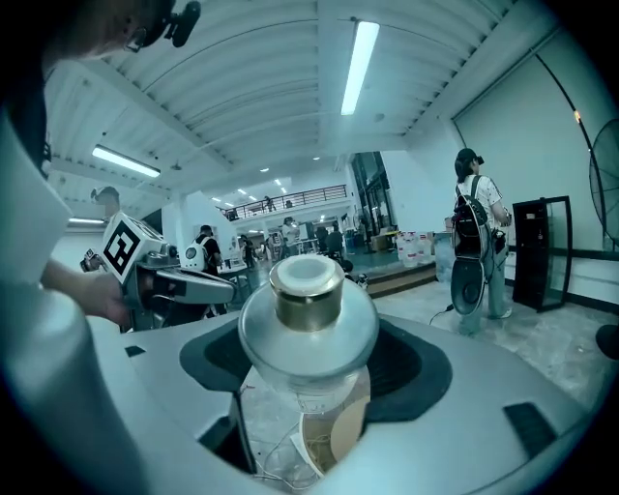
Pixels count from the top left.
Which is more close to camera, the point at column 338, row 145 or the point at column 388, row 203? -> The point at column 338, row 145
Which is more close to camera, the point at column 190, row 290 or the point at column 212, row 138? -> The point at column 190, row 290
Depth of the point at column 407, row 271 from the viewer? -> 7.6 ft
